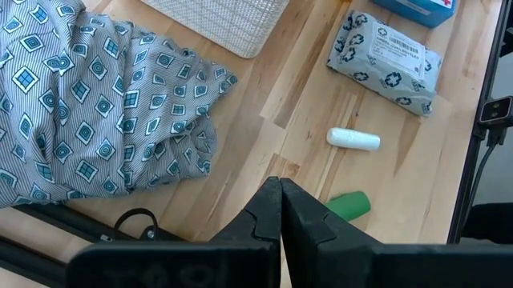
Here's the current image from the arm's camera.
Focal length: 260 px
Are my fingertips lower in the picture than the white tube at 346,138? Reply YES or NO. YES
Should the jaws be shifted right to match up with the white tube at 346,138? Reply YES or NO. YES
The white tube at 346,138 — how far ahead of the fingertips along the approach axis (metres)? 0.27 m
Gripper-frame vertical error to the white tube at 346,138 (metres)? down by 0.07 m
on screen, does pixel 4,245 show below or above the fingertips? below
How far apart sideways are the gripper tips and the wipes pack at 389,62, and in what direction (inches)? right by 7 in
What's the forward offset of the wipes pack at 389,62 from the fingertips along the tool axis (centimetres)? 32 cm
